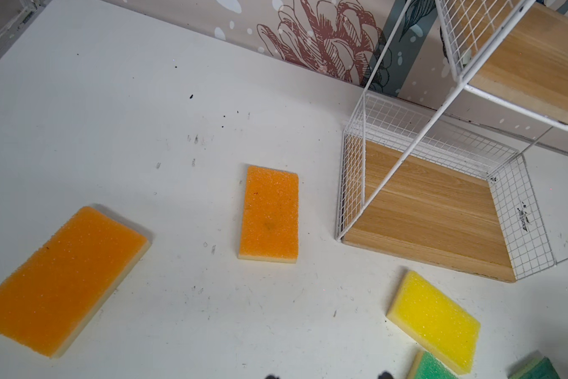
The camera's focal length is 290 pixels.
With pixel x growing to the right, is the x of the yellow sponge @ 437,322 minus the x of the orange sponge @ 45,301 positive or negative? positive
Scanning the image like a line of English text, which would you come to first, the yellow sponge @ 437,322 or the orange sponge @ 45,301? the orange sponge
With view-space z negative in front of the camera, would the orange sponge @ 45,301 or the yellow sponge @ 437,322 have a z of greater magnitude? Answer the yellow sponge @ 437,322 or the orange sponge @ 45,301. the yellow sponge
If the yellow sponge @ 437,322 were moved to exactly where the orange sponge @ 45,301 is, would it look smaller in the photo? no
